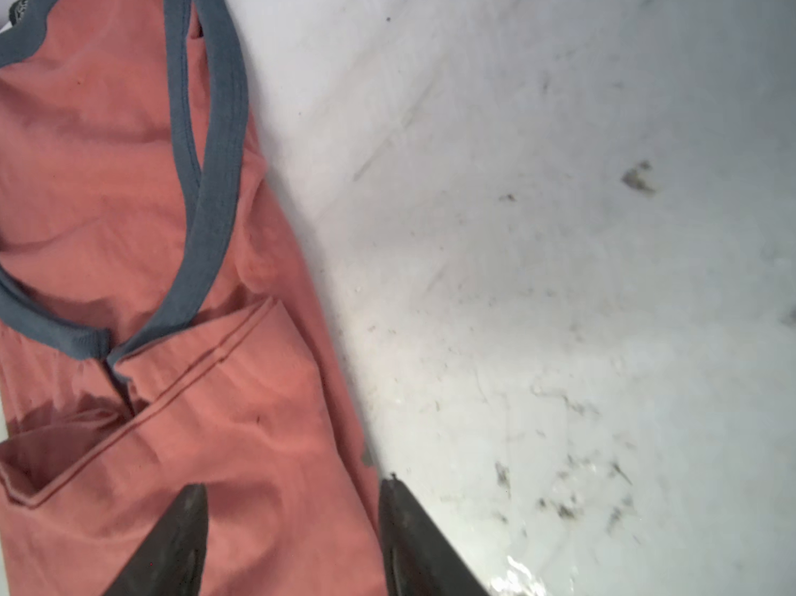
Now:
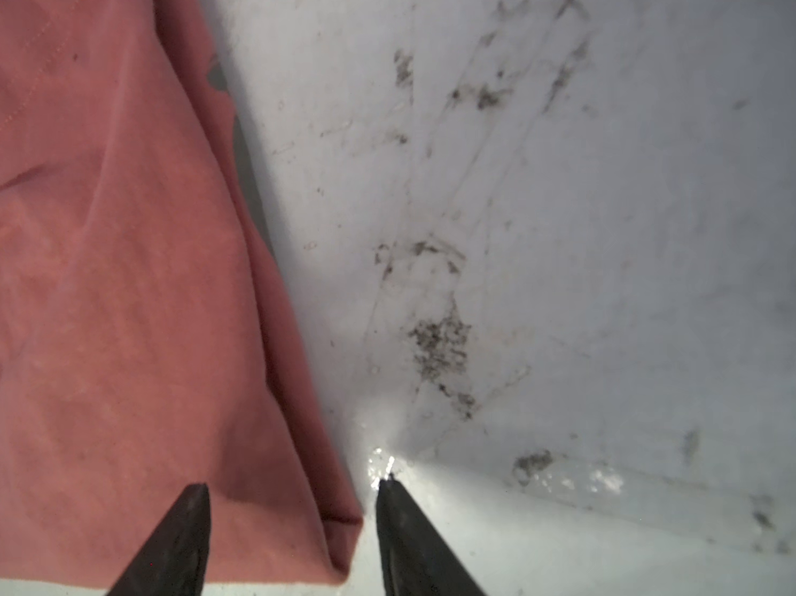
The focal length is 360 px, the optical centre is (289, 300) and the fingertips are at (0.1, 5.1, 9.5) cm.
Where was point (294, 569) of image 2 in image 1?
out of view
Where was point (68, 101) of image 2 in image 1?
[245, 440]
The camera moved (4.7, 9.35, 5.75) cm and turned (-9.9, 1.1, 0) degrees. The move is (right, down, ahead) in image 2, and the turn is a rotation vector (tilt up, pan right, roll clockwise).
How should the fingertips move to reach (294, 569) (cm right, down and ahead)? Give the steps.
Match in image 1: out of view, so can't triangulate
Estimated depth: about 12.1 cm
Right of the camera: about 0.2 cm
Down from the camera: about 8.5 cm
Offset = (right, down, depth) - fingertips = (0.2, 8.5, 12.1) - (0.1, 5.1, 9.5) = (0.1, 3.4, 2.6) cm
If I closed now, would that point be between the fingertips? no
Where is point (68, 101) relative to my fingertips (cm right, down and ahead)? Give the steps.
Match in image 1: (245, 440)
Lens distortion: small, but non-square pixels can throw off triangulation
Estimated depth: about 12.4 cm
Right of the camera: about -7.6 cm
Down from the camera: about -6.4 cm
Offset = (right, down, depth) - fingertips = (-7.6, -6.4, 12.4) - (0.1, 5.1, 9.5) = (-7.7, -11.5, 2.9) cm
If I closed now, would that point be between the fingertips? no
